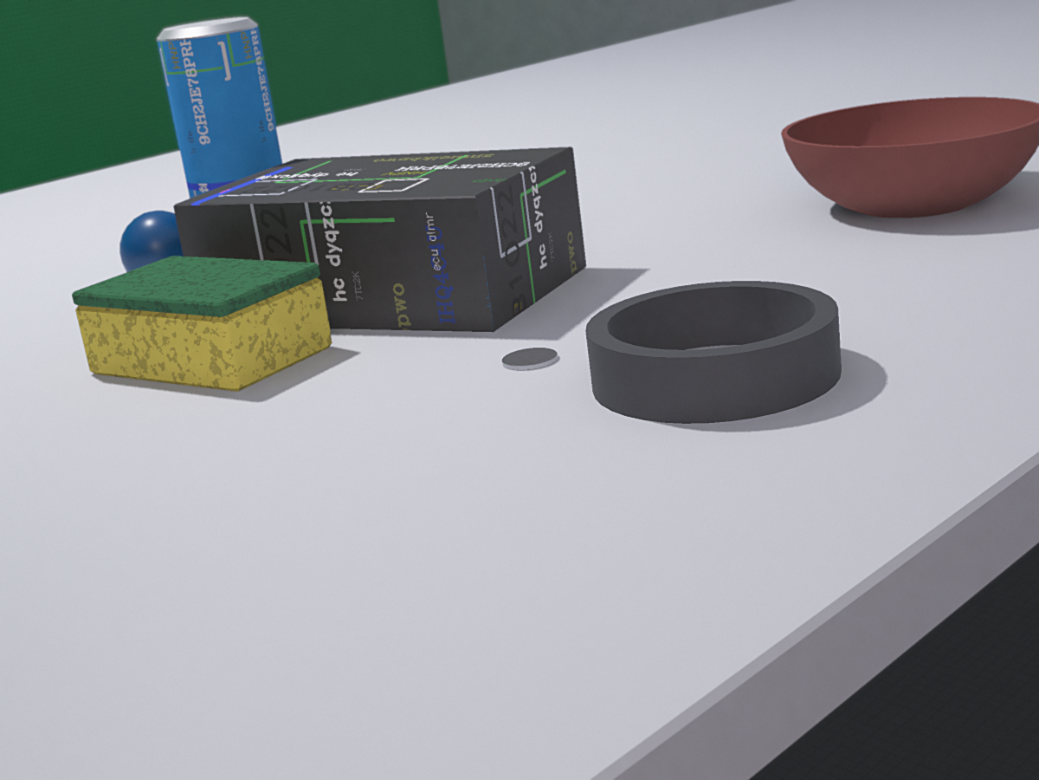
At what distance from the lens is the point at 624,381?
1.626 feet

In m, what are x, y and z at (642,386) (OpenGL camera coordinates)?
(0.042, 0.001, -0.490)

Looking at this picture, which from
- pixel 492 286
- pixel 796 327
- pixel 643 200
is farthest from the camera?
pixel 643 200

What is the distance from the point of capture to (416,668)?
0.35m

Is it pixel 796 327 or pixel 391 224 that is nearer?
pixel 796 327

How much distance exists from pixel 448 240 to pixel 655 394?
0.523 feet

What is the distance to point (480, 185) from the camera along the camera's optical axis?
619mm

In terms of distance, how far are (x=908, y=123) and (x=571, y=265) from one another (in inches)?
9.08

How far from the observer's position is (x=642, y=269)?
0.69 metres

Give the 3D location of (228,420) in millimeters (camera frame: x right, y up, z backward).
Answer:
(-113, -12, -551)

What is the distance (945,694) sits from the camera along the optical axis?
1.54 metres

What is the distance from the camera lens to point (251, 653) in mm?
371

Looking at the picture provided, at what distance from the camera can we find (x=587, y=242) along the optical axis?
753 millimetres

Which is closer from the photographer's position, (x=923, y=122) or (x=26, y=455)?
(x=26, y=455)

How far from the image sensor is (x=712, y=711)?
324mm

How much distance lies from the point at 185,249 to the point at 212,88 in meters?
0.11

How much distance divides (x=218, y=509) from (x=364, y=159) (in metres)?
0.30

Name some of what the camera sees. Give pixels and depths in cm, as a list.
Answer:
- coin [529, 359]: 56.9 cm
- box [406, 232]: 61.9 cm
